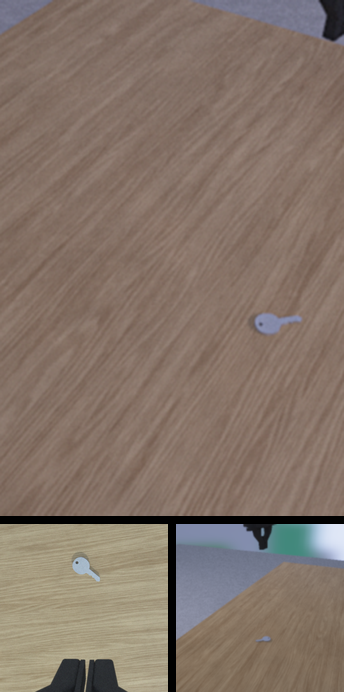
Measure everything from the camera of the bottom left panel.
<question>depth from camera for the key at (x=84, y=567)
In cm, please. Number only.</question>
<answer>37.2</answer>
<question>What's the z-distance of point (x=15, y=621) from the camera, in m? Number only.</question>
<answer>0.422</answer>
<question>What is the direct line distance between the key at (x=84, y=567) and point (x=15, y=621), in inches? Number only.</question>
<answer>5.4</answer>
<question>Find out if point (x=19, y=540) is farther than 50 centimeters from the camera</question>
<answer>Nope</answer>
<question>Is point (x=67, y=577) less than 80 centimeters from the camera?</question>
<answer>Yep</answer>
